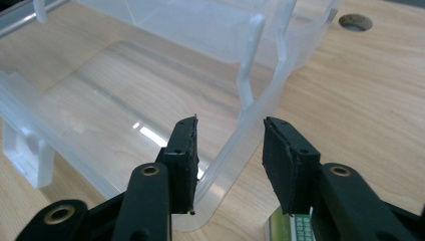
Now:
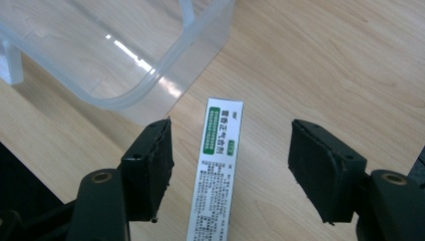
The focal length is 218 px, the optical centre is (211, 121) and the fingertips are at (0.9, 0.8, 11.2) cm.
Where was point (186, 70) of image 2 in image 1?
[238, 160]
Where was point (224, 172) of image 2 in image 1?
out of view
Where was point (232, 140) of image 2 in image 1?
out of view
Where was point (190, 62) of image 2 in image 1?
[242, 149]
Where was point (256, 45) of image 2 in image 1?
[306, 124]
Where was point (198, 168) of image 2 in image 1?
out of view
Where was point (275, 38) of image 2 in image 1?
[326, 114]
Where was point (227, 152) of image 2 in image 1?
out of view
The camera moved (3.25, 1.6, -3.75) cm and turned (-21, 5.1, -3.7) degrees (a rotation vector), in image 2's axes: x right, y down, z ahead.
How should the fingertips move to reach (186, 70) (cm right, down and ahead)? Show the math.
Match in image 1: (238, 160)
Lens distortion: small
With the camera's turn undone = (238, 160) rotated by (21, -5.1, 3.7) degrees = (218, 80)
Parallax in x = 218 - 186 = 32 px
Pixels from centre = 218 - 211 = 7 px
Depth = (focal length * move right - pixels from centre * move ahead) / parallax = (218 * 3.25 - 7 * (-3.75)) / 32 = (708.5 - (-26.25)) / 32 = 734.75 / 32 = 23.0 cm
Right of the camera = (x - centre x) * depth / focal length = (186 - 211) * 23.0 / 218 = -2.6 cm
Down from the camera = (y - centre y) * depth / focal length = (70 - 121) * 23.0 / 218 = -5.4 cm
Offset = (right, down, depth) - fingertips = (-2.6, -5.4, 23.0) - (0.9, 0.8, 11.2) = (-3.5, -6.2, 11.8) cm
Between the fingers? no
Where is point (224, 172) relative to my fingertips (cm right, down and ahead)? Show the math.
Match in image 1: out of view, so can't triangulate
Depth ≈ 15.4 cm
Right of the camera = (x - centre x) * depth / focal length = (224 - 211) * 15.4 / 218 = 0.9 cm
Down from the camera = (y - centre y) * depth / focal length = (172 - 121) * 15.4 / 218 = 3.6 cm
Offset = (right, down, depth) - fingertips = (0.9, 3.6, 15.4) - (0.9, 0.8, 11.2) = (0.0, 2.8, 4.2) cm
Between the fingers? no
